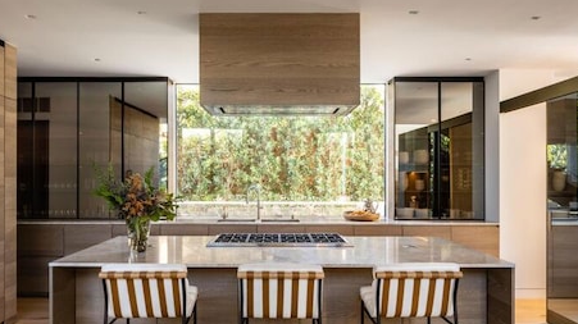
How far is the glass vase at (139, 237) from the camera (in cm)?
359.0
